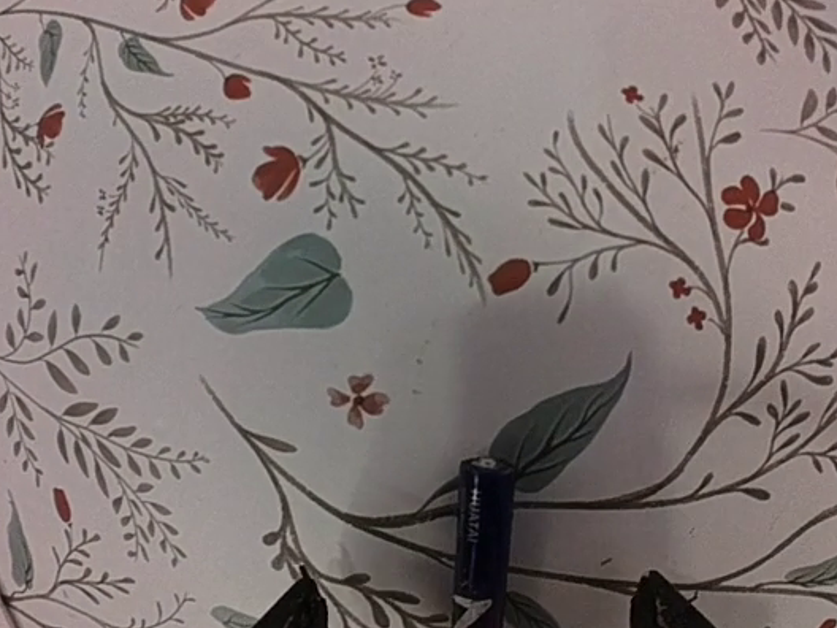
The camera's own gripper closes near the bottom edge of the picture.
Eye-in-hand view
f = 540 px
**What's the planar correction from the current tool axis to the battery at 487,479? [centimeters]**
right by 0.2; up by 2.3

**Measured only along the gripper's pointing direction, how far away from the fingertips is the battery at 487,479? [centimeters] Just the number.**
1.0

